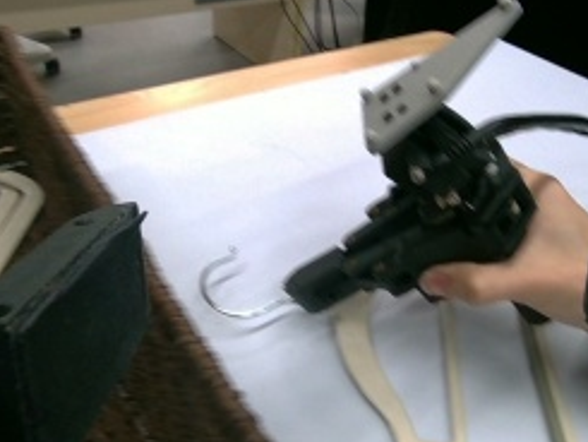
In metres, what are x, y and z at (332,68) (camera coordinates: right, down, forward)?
(0.048, -0.189, 0.632)

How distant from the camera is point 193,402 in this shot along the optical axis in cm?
15.7

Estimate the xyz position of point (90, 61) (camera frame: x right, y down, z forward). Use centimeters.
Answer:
(-75.5, -59.3, 191.6)

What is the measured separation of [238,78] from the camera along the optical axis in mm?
597

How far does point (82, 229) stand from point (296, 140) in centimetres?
39.0

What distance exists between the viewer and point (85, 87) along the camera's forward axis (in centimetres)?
176.2

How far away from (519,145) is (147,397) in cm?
41.7

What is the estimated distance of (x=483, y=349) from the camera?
302mm

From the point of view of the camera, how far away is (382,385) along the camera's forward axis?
0.28 m

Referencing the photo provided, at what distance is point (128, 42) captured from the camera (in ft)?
6.86

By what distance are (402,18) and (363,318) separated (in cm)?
141.6

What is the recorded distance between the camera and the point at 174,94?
1.818ft

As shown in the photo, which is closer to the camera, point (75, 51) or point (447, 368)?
point (447, 368)

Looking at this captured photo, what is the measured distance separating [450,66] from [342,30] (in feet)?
6.22

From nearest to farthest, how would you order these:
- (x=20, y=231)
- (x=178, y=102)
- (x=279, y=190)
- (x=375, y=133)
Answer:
(x=375, y=133) < (x=20, y=231) < (x=279, y=190) < (x=178, y=102)

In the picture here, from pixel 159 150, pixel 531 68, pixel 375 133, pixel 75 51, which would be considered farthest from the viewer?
pixel 75 51

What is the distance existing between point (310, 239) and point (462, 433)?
158 millimetres

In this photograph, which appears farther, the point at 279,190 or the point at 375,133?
the point at 279,190

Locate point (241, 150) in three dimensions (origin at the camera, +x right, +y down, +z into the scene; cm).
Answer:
(-4.5, -6.1, 44.6)

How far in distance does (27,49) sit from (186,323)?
1.89 meters

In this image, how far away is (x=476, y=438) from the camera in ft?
0.85

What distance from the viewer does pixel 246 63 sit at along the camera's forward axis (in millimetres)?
2010
